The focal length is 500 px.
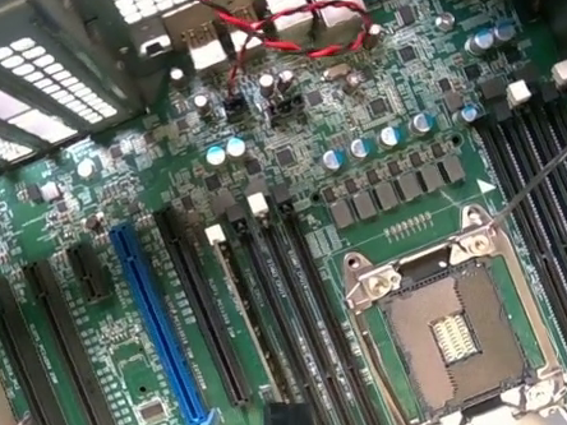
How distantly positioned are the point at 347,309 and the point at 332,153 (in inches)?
2.63

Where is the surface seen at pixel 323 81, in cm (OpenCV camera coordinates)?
(1.7, -5.8, 22.5)

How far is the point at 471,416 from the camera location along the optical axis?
21.8 cm

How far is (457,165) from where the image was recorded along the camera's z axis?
21.9 centimetres

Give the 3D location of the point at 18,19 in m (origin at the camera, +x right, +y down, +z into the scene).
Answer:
(-0.063, -0.046, 0.116)

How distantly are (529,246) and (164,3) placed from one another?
0.180m

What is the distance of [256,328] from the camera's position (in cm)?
21.6

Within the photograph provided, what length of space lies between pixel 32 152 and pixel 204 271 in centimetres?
9.1

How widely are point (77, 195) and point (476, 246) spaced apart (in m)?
0.176

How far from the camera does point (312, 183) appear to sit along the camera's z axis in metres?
0.223

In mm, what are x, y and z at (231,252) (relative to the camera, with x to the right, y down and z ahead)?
(-23, 17, 217)

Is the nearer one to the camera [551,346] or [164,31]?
[164,31]

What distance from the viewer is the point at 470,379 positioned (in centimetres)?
22.0

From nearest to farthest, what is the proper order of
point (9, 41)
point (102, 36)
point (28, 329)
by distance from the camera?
point (9, 41), point (102, 36), point (28, 329)

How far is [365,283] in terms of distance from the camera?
0.708ft

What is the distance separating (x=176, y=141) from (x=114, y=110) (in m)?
0.031

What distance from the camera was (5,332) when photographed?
20.4 cm

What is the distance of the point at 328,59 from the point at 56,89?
117 mm

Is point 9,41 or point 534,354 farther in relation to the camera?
point 534,354

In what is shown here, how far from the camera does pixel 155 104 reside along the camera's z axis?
22.1cm

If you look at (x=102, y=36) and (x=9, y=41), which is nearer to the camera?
(x=9, y=41)

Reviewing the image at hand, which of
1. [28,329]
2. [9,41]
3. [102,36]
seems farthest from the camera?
[28,329]

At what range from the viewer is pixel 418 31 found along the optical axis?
22.8 cm
